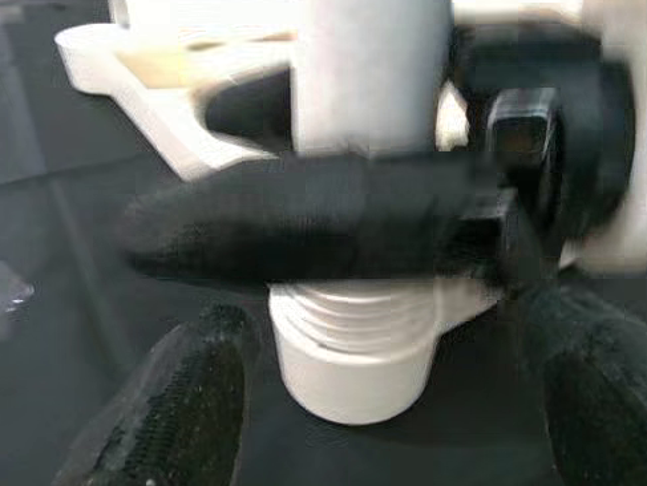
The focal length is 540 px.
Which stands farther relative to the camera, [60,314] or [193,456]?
[60,314]

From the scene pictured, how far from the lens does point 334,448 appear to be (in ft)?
0.656

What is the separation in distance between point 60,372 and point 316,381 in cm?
11.1

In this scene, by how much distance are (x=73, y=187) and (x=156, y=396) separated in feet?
1.003

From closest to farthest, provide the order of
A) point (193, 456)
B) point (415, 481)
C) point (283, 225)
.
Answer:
point (193, 456) < point (283, 225) < point (415, 481)

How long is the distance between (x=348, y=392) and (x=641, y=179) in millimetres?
124

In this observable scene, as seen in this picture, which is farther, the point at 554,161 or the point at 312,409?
the point at 312,409

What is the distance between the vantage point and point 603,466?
0.067m

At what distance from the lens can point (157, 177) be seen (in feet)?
1.145

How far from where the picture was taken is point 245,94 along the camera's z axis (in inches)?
7.09

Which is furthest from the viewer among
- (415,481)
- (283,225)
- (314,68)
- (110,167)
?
(110,167)

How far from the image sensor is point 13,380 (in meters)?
0.225

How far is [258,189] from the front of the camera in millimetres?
105

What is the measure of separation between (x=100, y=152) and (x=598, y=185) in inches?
13.44

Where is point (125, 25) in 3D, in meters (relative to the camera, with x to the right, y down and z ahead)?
(-0.153, -0.168, 0.434)

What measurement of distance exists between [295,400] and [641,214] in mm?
149

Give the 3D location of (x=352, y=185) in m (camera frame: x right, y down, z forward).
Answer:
(0.006, -0.011, 0.104)

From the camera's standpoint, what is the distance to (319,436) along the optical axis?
0.669 ft

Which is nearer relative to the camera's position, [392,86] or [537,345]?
[537,345]

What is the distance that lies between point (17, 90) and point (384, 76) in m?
0.438

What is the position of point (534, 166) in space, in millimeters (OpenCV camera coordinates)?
(45, -16, 114)

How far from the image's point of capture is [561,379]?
0.255ft

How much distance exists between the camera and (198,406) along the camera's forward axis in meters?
0.073
